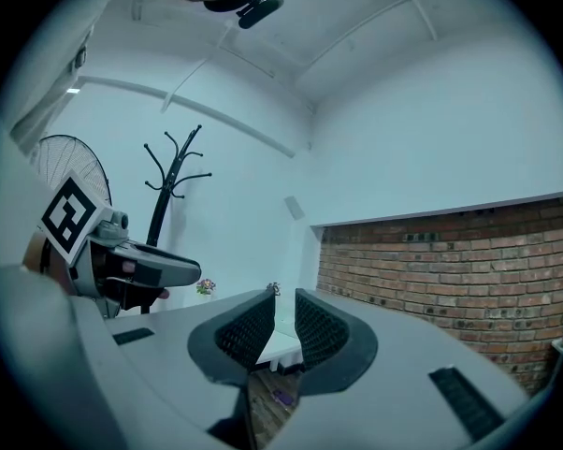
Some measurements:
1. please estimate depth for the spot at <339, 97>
~1.276m.
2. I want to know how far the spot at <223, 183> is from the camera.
~1.019m.
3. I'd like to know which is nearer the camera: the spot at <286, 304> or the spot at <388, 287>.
The spot at <388, 287>.
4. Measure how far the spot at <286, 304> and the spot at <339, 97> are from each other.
~2.280m.
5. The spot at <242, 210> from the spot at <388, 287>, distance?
~1.169m.
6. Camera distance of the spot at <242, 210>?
~1.092m.
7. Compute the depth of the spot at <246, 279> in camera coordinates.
~1.047m.
